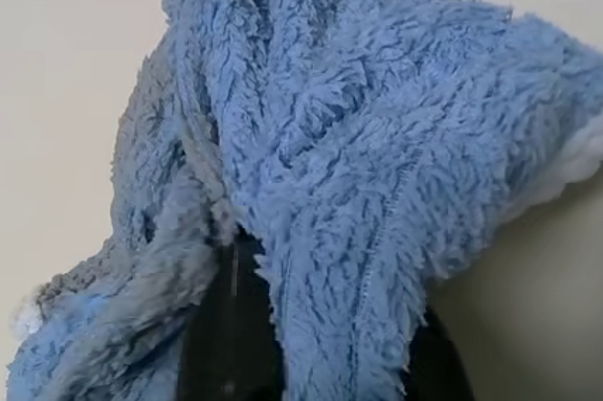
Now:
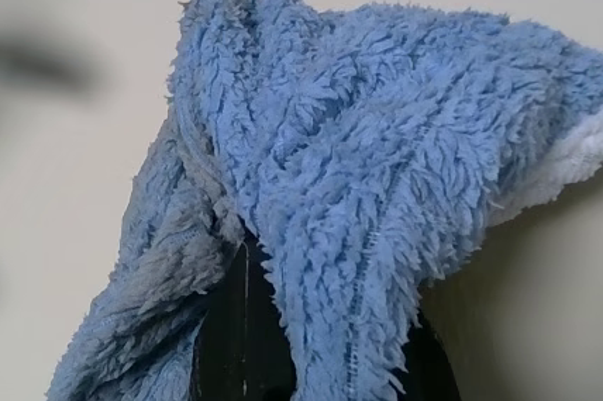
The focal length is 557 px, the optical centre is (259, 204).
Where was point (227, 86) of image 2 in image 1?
moved
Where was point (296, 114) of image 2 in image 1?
moved
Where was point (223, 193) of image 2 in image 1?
moved
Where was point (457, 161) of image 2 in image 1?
moved
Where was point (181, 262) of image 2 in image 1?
moved
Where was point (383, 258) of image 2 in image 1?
moved
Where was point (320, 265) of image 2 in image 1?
moved
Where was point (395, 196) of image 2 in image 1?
moved
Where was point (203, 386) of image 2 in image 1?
on the gripper
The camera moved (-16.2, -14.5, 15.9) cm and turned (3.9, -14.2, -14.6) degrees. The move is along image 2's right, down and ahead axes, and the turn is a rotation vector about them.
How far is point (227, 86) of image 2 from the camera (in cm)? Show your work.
In image 1: it moved, so can't triangulate
Estimated depth ~ 11.1 cm
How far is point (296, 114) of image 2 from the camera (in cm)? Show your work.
In image 1: it moved, so can't triangulate
Estimated depth ~ 10.3 cm
